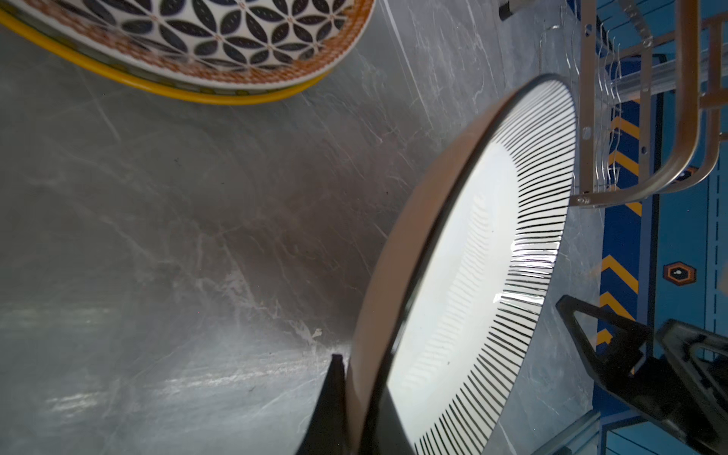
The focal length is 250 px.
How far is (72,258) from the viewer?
118mm

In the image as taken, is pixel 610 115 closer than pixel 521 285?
No

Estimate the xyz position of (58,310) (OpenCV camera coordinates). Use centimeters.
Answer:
(-13.6, 3.7, 11.6)

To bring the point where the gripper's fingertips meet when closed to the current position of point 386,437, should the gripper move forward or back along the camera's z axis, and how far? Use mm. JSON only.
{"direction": "back", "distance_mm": 36}

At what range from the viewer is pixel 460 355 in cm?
18.5

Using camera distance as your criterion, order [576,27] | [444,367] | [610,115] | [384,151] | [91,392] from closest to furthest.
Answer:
1. [91,392]
2. [444,367]
3. [384,151]
4. [576,27]
5. [610,115]

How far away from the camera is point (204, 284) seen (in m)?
0.148

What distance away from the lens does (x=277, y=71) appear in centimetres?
12.7

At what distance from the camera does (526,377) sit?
0.381 metres

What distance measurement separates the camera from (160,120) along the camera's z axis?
0.135 meters

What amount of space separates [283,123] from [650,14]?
0.735m

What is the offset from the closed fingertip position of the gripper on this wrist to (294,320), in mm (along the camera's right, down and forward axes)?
(-44, 13, 83)

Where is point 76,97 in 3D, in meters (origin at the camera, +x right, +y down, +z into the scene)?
(-0.130, -0.055, 0.118)

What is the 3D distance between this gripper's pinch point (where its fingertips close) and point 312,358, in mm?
106

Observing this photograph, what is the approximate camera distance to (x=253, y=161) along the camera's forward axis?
16.1 centimetres

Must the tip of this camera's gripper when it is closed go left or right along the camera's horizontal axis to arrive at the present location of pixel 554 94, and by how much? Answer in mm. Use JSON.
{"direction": "right", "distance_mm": 84}

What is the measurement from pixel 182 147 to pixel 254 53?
0.062m

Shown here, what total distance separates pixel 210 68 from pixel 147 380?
151mm

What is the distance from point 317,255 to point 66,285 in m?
0.126

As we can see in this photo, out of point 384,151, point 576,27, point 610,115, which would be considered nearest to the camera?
point 384,151

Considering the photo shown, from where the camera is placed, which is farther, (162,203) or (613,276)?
(613,276)

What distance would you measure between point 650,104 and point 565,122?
50.2 centimetres

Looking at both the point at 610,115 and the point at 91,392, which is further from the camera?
the point at 610,115

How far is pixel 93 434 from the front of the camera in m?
0.124

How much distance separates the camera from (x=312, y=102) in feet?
0.599

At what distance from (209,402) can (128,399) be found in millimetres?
39

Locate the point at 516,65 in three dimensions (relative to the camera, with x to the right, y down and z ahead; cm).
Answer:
(21.8, -20.2, 34.7)
